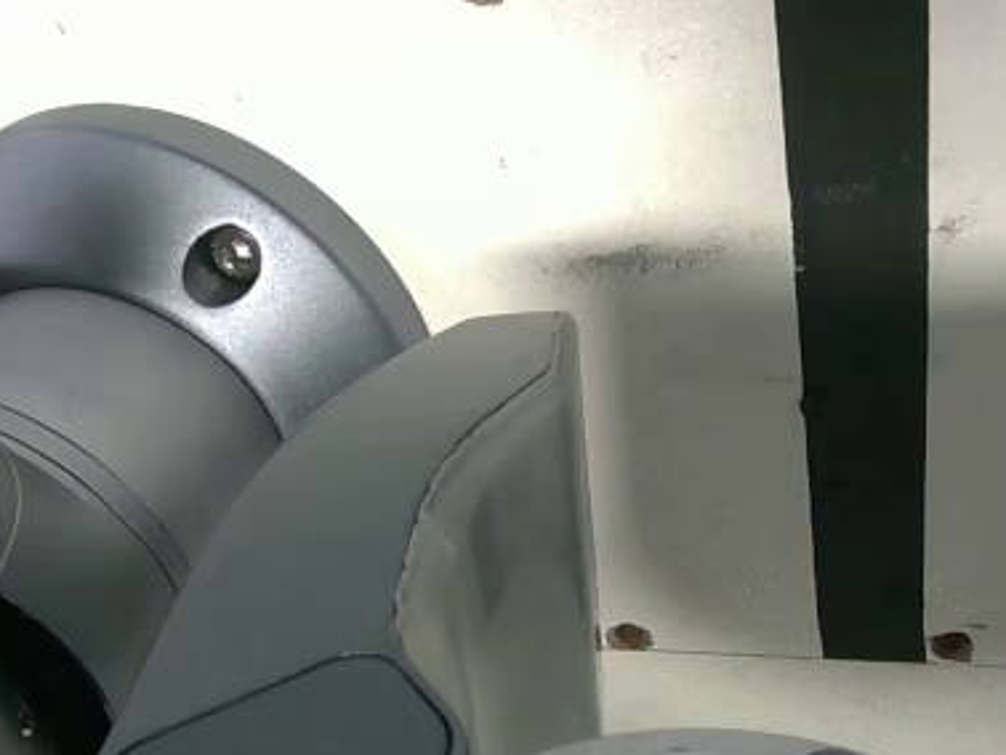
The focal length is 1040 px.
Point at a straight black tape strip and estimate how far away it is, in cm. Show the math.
Position in the image: (858, 232)
Endpoints: (795, 238), (928, 239)
Apparent span = sqrt((928 - 795)**2 + (239 - 238)**2) = 133 px
True span ~ 2.0 cm
Depth = focal length * true span / apparent span = 1040 * 2.0 / 133 = 15.6 cm
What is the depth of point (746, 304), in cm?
16.9
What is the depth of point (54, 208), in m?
0.165
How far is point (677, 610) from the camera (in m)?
0.213
